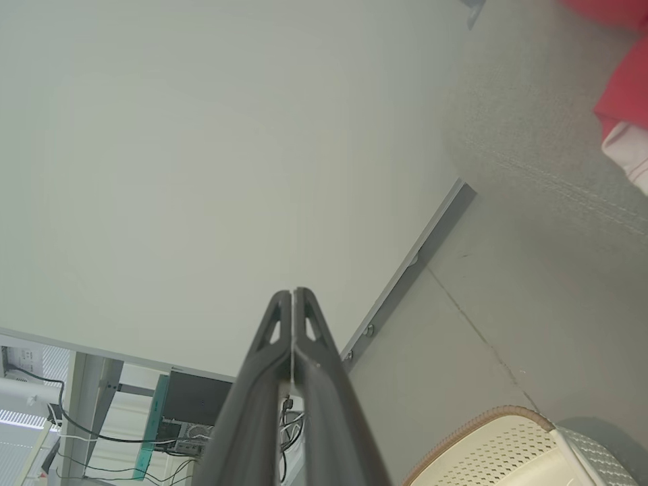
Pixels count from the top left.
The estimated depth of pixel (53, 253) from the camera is 24.7 inches.
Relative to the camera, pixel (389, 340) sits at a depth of 34.8 inches.
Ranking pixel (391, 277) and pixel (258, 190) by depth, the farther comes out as pixel (391, 277).
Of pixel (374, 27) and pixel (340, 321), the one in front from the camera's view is pixel (374, 27).
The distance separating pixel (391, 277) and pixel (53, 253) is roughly 29.9 inches.
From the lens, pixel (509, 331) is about 23.7 inches away.
